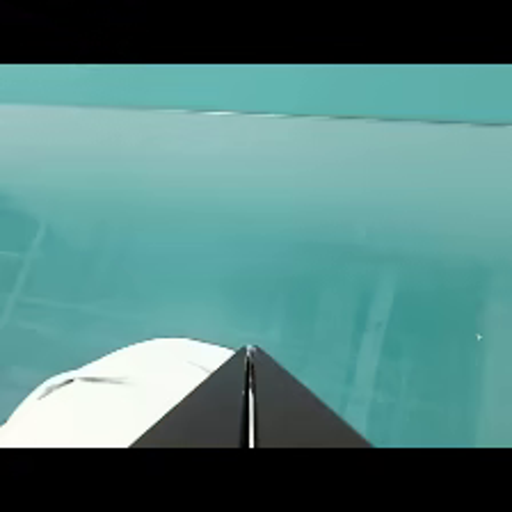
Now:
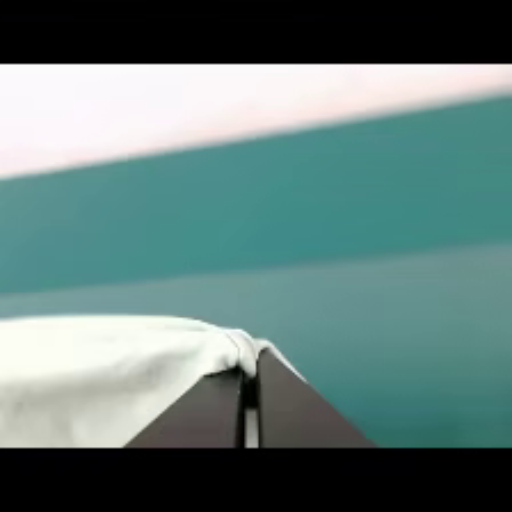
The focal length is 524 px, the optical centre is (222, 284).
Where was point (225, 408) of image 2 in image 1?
on the gripper
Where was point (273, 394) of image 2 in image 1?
on the gripper
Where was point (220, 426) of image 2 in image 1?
on the gripper
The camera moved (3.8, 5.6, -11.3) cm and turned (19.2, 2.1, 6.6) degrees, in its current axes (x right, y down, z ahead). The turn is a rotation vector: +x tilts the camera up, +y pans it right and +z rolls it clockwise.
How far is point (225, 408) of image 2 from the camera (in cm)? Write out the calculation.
Same point in image 1: it moves with the camera, so can't triangulate
Estimated depth ≈ 12.3 cm
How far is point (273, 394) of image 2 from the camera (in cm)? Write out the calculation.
Same point in image 1: it moves with the camera, so can't triangulate
Estimated depth ≈ 13.2 cm
